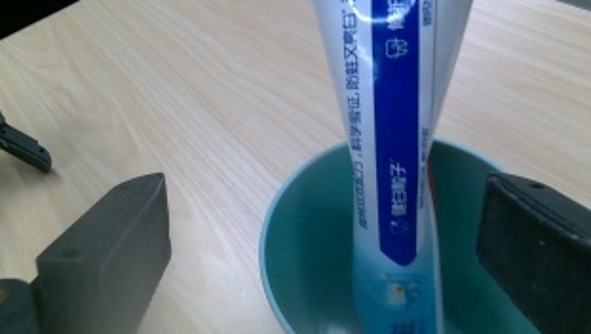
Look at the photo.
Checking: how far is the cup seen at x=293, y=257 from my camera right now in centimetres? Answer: I'd estimate 15.5 cm.
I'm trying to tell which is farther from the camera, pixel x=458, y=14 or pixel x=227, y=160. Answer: That's pixel x=227, y=160.
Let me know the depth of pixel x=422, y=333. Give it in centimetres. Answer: I'd say 13.2 cm.
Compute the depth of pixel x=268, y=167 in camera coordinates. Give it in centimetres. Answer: Roughly 28.1 cm from the viewpoint.
